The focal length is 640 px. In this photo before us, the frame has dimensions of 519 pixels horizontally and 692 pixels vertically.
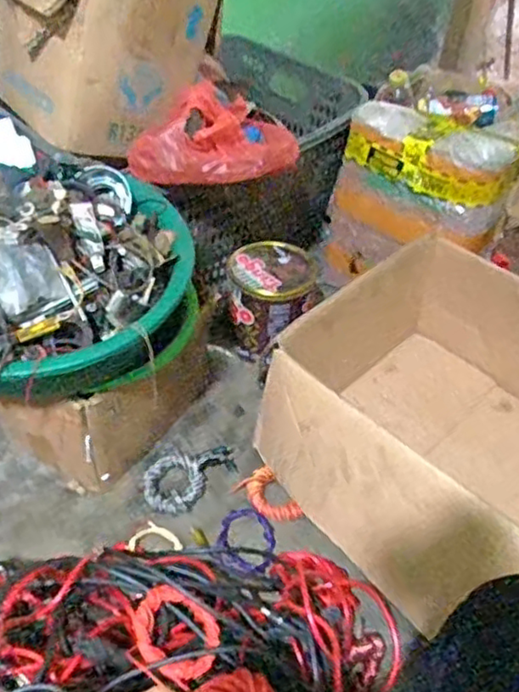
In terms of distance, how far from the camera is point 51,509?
0.862m

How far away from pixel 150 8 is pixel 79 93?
0.481ft

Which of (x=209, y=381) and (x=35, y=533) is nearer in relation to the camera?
(x=35, y=533)

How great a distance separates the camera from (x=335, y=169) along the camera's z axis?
1125 millimetres

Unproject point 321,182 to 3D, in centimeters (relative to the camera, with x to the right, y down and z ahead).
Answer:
(11.0, -28.9, 113.4)

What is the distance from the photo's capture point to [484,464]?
93.5 centimetres

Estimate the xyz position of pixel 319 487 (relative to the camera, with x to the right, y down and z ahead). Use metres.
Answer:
(0.074, 0.174, 0.784)

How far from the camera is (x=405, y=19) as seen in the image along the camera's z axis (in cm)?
149.0

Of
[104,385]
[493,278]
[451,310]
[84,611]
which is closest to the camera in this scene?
[84,611]

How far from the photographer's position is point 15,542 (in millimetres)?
827

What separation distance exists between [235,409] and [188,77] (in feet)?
1.645

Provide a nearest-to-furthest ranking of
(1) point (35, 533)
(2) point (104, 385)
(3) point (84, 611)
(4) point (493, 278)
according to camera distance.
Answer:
(3) point (84, 611)
(2) point (104, 385)
(1) point (35, 533)
(4) point (493, 278)

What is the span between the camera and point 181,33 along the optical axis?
0.878 m

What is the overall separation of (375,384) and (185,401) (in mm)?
310

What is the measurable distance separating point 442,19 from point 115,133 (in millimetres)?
913

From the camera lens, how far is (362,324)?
1.081 m

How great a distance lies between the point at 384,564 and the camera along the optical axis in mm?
727

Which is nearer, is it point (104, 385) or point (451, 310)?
point (104, 385)

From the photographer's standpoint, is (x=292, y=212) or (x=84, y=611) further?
(x=292, y=212)

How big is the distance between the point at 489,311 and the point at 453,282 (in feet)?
0.246

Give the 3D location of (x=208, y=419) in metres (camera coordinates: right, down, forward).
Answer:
(-0.080, 0.115, 1.004)

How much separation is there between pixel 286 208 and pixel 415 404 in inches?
16.25

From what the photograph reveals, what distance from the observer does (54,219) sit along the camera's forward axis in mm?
671
